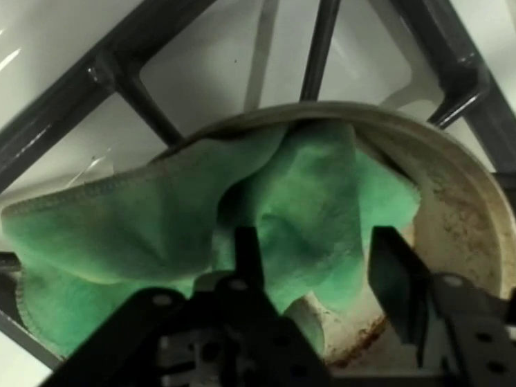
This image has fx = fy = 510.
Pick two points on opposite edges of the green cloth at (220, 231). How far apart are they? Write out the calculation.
True size: about 15.4 cm
Edges: (22, 263), (418, 200)
Size in pixels = sqrt((418 - 22)^2 + (263 - 200)^2) = 401 px
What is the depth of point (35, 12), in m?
0.206
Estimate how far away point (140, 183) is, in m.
0.150
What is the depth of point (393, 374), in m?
0.097
